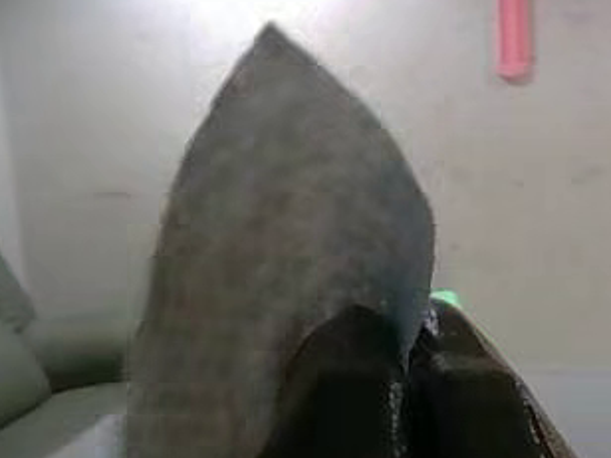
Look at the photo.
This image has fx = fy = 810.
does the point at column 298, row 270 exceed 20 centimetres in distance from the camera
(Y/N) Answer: N
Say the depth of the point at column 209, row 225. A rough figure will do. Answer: 11 centimetres
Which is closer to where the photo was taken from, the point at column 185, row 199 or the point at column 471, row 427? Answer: the point at column 471, row 427
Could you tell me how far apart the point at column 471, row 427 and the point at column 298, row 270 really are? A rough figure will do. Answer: 4 centimetres
